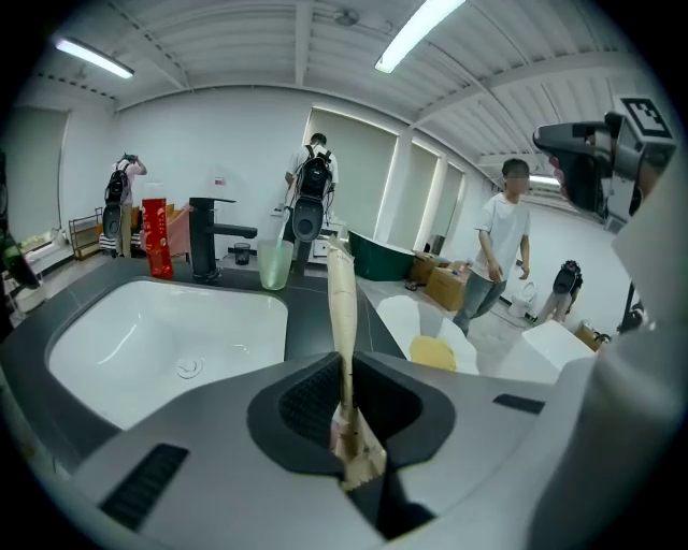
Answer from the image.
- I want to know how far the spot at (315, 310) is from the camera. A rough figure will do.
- 1ft
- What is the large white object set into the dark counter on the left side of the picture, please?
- It is a white sink basin with a drain.
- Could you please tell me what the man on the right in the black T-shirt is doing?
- His T-shirt is actually white; he appears to be walking or standing.
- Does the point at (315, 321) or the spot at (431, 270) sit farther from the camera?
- the spot at (431, 270)
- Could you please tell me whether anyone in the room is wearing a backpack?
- Yes, there are people wearing black backpacks in the room.
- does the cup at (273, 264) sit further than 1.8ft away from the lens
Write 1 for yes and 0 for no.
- 0
